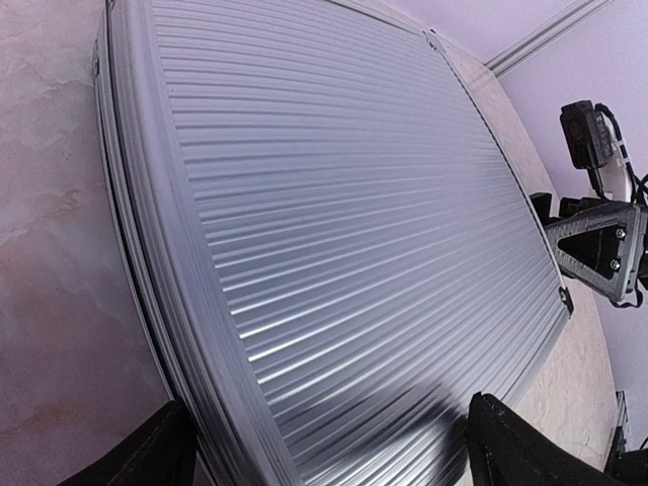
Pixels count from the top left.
The spot at x=339, y=123 sits 11.5 centimetres from the camera.
Relative to the camera, the spot at x=59, y=21 sits at a depth of 12.1 centimetres.
Out of the spot at x=595, y=235 and the spot at x=42, y=142, closest to the camera is the spot at x=42, y=142.
The spot at x=314, y=309 is at a depth of 8.4 centimetres.
Of the spot at x=525, y=219 and the spot at x=384, y=456, the camera is closer to the spot at x=384, y=456.
